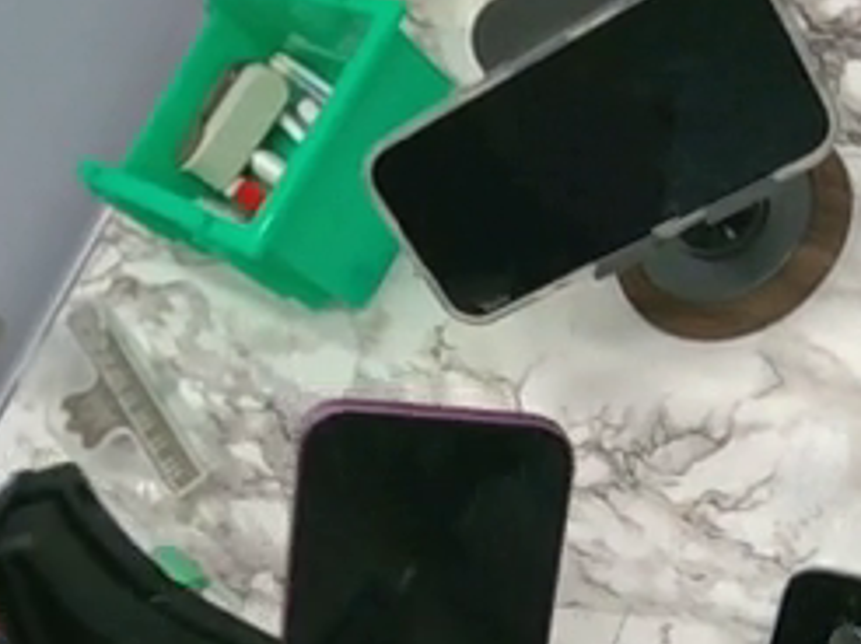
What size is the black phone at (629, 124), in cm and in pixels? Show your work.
Real span: about 14.4 cm
Endpoints: (405, 237), (793, 43)
Apparent span = sqrt((793 - 405)^2 + (237 - 43)^2) = 434 px
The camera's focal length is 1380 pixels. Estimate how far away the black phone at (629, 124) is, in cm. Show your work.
Depth = focal length * real span / apparent span = 1380 * 14.4 / 434 = 45.8 cm
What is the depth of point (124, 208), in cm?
62.1
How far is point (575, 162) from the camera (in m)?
0.455
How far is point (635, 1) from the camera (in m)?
0.424
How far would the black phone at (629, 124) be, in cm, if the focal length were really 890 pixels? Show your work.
Depth = focal length * real span / apparent span = 890 * 14.4 / 434 = 29.5 cm
